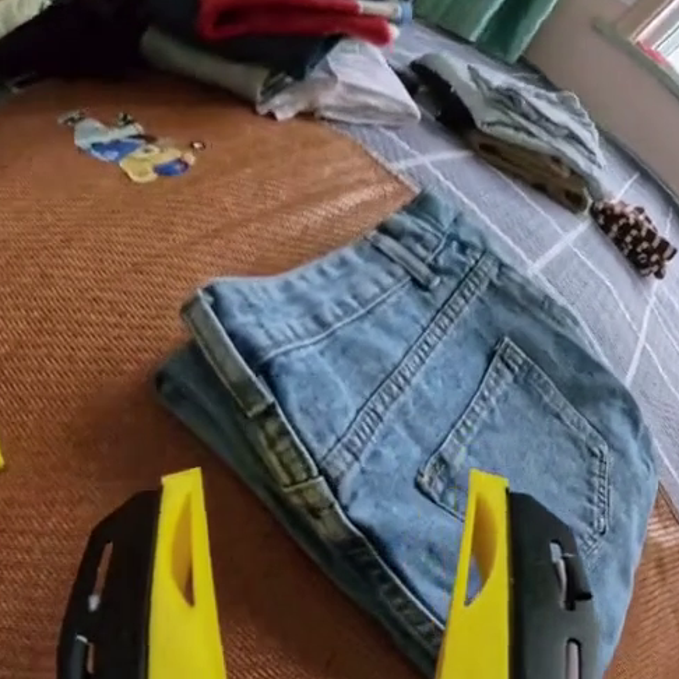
Find the depth of point (x=130, y=214). Measure in millimetres. Answer: About 380 mm.
Distance of point (x=629, y=329) from the lens in millimetres? Answer: 662 mm, roughly.
Point (x=99, y=336) — depth in millimetres? Answer: About 299 mm from the camera.
What distance separates point (x=351, y=611) from the camera in millimetres? Answer: Around 238 mm.
Point (x=630, y=312) and point (x=57, y=316): distance in millimetres? Answer: I get 931 mm.
How far is point (x=675, y=644) from where the picture was taken in millimetres? Answer: Somewhere near 323 mm.
